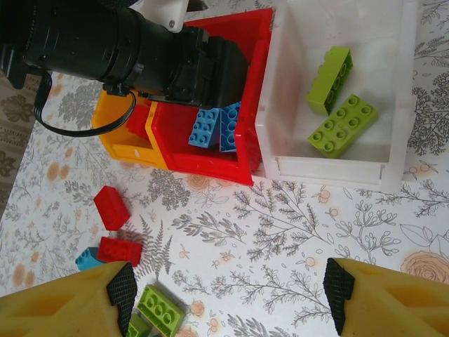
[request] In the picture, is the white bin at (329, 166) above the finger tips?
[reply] yes
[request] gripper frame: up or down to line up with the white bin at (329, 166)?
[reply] down
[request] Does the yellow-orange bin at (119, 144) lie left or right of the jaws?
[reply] left
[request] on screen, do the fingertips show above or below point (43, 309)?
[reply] above
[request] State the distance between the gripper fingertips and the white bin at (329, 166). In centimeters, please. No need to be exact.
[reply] 18 cm
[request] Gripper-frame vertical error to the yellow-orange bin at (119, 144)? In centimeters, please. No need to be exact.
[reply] down by 7 cm
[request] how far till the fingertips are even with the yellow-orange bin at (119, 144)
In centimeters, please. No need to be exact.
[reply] 30 cm
